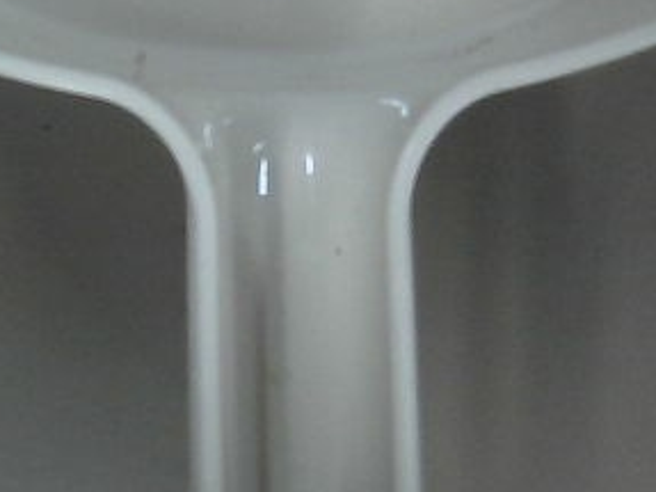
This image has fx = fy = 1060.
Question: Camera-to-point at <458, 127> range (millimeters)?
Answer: 277 millimeters.

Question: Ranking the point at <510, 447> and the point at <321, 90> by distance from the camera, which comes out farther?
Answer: The point at <510, 447>.

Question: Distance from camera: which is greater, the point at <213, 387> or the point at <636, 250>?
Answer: The point at <636, 250>.

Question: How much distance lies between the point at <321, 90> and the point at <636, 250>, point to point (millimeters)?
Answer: 155 millimeters.

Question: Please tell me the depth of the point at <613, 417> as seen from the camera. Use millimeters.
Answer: 284 millimeters.

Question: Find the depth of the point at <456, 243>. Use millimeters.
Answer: 277 millimeters.

